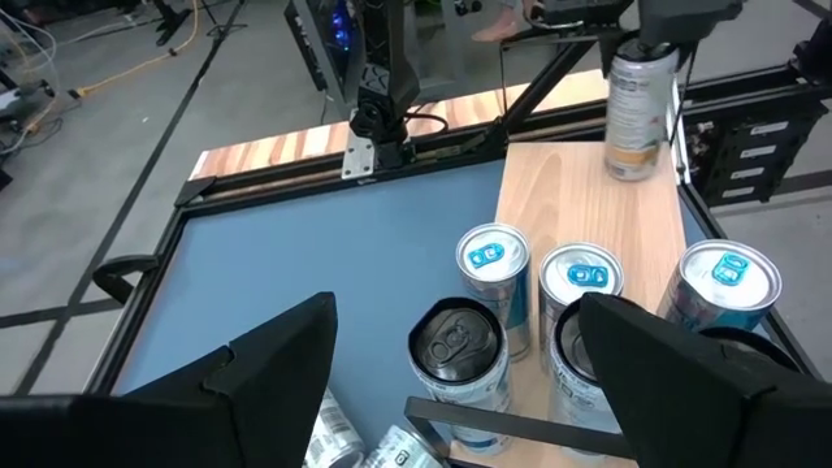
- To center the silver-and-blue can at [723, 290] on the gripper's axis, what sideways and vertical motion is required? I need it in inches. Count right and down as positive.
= 6.7, 2.3
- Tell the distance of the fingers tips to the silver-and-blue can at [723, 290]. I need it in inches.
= 8.6
